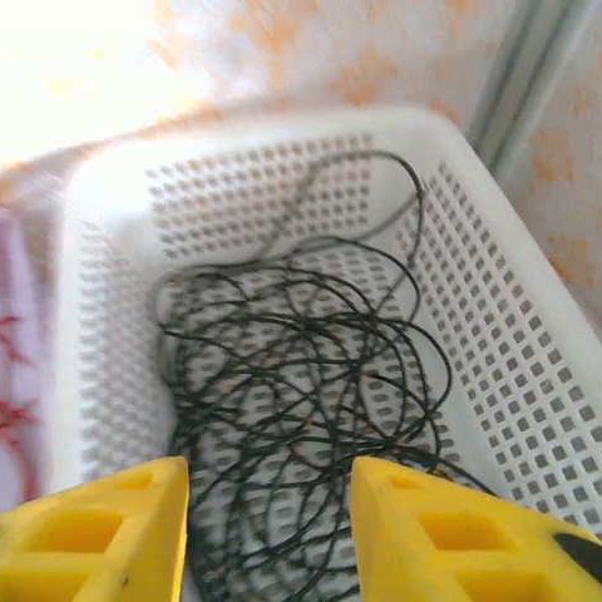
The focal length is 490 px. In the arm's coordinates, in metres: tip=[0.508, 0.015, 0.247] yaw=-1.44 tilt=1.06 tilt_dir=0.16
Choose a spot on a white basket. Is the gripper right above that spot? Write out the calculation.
White basket: pixel (544, 420)
Where the gripper would land: (292, 579)
Error right in the image ≈ 0.139 m
Error up in the image ≈ 0.069 m
Image right, in the arm's axes = (cos(yaw), sin(yaw)) = (cos(-1.44), sin(-1.44)) = (0.130, -0.991)
Image up, in the arm's axes = (-sin(yaw), cos(yaw)) = (0.991, 0.130)
Move = error right × image right + error up × image up = 0.139 × (0.130, -0.991) + 0.069 × (0.991, 0.130) = (0.086, -0.129) m
Goal = tip + move = (0.508, 0.015) + (0.086, -0.129) = (0.594, -0.114) m
Distance to move = √(0.086² + (-0.129)²) = 0.155 m
Lined up (within 0.02 m)? 0.155 ≥ 0.02, so no
